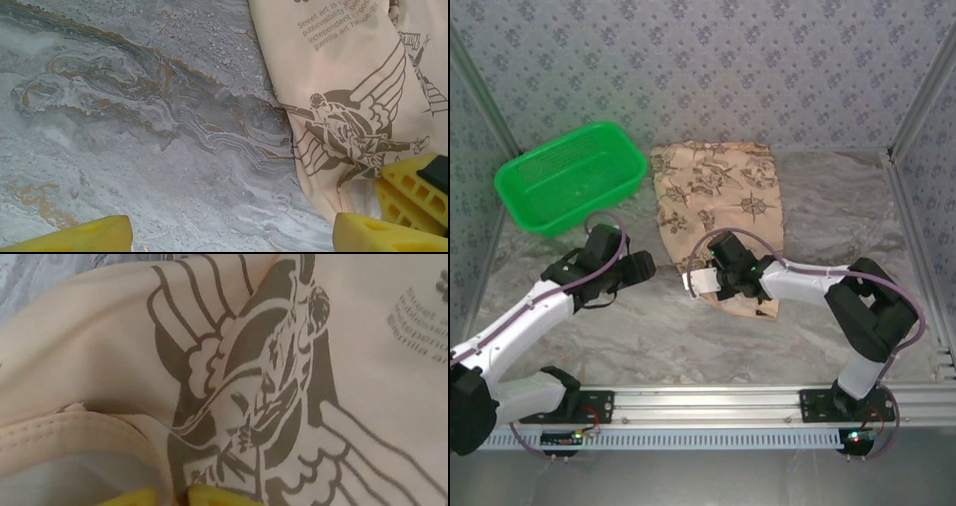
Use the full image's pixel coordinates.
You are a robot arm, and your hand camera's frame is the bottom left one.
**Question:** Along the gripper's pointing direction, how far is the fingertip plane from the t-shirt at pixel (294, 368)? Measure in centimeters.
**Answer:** 4.2 centimeters in the pointing direction.

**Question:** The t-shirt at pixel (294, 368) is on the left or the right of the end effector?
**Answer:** I'd say right.

